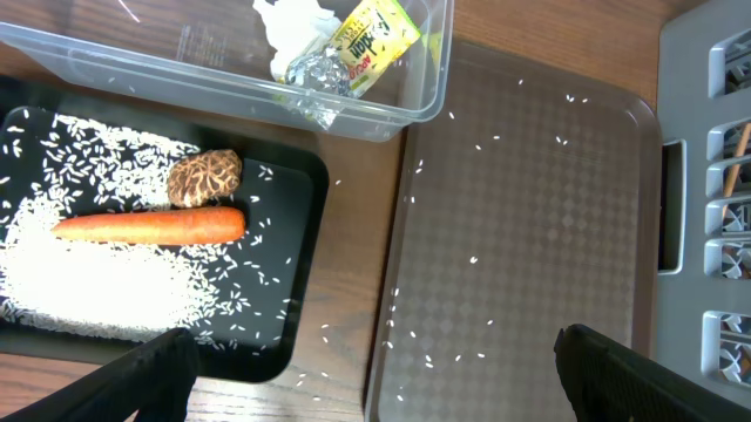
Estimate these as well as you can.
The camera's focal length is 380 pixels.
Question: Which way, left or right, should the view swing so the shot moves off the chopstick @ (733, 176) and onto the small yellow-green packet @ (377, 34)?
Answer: left

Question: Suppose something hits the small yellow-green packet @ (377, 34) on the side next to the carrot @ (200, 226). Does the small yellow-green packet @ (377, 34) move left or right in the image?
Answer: right

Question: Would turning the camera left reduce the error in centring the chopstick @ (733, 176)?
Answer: no

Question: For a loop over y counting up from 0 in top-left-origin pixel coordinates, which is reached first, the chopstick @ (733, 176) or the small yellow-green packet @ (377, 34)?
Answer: the small yellow-green packet

